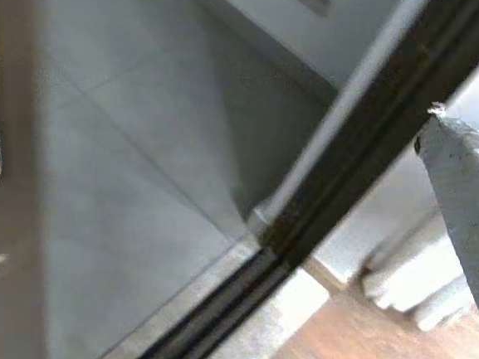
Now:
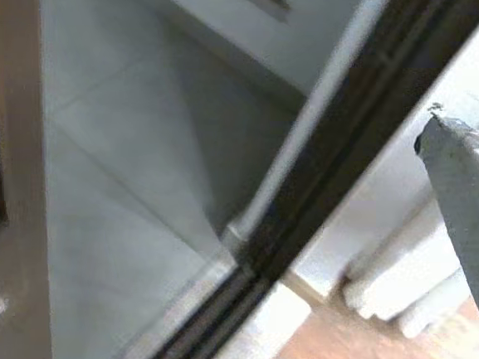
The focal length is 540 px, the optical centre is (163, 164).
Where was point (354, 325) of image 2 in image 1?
[371, 314]
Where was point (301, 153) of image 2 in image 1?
[333, 141]
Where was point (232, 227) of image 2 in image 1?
[257, 211]
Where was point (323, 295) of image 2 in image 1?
[342, 283]
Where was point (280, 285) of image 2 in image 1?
[300, 270]
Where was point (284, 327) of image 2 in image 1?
[302, 310]
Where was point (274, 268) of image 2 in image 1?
[296, 253]
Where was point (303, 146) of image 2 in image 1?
[335, 134]
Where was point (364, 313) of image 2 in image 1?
[381, 304]
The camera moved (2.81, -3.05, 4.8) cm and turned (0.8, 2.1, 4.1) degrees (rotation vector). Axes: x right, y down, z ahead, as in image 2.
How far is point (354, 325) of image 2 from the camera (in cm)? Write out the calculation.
Same point in image 1: (371, 314)
Lens distortion: small
With the camera's turn undone = (371, 314) rotated by (-0.8, -2.1, -4.1) degrees = (360, 306)
Disparity in y = 306 - 325 = -19 px
Pixels from centre = 306 - 164 = 142 px
Depth = (focal length * move down - pixels from centre * move ahead) / disparity = (540 * (-3.05) - 142 * 4.8) / (-19) = (-1647 - 681.6) / (-19) = -2328.6 / (-19) = 122.6 cm
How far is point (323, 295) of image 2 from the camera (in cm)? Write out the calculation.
Same point in image 1: (342, 283)
Lens distortion: small
With the camera's turn undone = (342, 283) rotated by (-0.8, -2.1, -4.1) degrees = (329, 277)
Disparity in y = 277 - 295 = -18 px
Pixels from centre = 277 - 164 = 113 px
Depth = (focal length * move down - pixels from centre * move ahead) / disparity = (540 * (-3.05) - 113 * 4.8) / (-18) = (-1647 - 542.4) / (-18) = -2189.4 / (-18) = 121.6 cm
